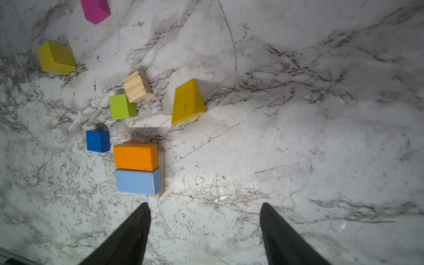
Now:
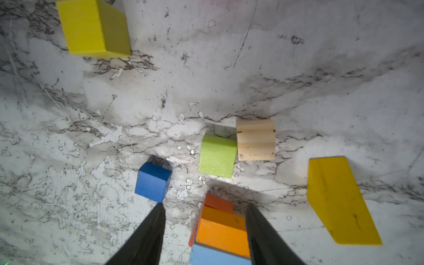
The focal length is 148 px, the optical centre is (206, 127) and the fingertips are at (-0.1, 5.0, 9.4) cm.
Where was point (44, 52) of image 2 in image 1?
[45, 83]
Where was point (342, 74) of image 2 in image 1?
[168, 29]
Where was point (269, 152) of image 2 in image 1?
[141, 89]
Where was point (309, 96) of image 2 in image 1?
[158, 49]
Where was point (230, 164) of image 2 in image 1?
[125, 105]
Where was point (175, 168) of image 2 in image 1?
[110, 128]
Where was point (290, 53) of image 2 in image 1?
[140, 31]
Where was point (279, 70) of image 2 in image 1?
[139, 42]
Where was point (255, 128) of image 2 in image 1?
[130, 77]
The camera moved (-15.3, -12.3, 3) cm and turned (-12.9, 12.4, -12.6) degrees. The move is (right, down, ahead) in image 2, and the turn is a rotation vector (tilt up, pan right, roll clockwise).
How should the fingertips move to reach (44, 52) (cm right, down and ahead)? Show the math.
Same point in image 1: (45, 83)
Lens distortion: small
Corrected for the turn = (45, 83) rotated by (12.9, -12.4, 12.6) degrees = (-62, -43)
Parallax in x = -62 - 44 = -106 px
Pixels from centre = -62 - 206 = -268 px
Depth = (focal length * move right - pixels from centre * move ahead) / parallax = (148 * (-15.3) - (-268) * 3) / (-106) = (-2264.4 - (-804)) / (-106) = -1460.4 / (-106) = 13.8 cm
Right of the camera ~ -15.2 cm
Down from the camera ~ -6.6 cm
From the fingertips = (right, down, depth) - fingertips = (-15.2, -6.6, 13.8) - (-0.1, 5.0, 9.4) = (-15.1, -11.6, 4.4) cm
Would closing now pinch that exact spot? no
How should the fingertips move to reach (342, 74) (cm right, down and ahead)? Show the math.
Same point in image 1: (168, 29)
Lens distortion: small
Corrected for the turn = (168, 29) rotated by (12.9, -12.4, 12.6) degrees = (153, -52)
Parallax in x = 153 - 342 = -189 px
Pixels from centre = 153 - 206 = -53 px
Depth = (focal length * move right - pixels from centre * move ahead) / parallax = (148 * (-15.3) - (-53) * 3) / (-189) = (-2264.4 - (-159)) / (-189) = -2105.4 / (-189) = 11.1 cm
Right of the camera ~ 10.3 cm
Down from the camera ~ -3.7 cm
From the fingertips = (right, down, depth) - fingertips = (10.3, -3.7, 11.1) - (-0.1, 5.0, 9.4) = (10.4, -8.7, 1.7) cm
Would closing now pinch that exact spot? no
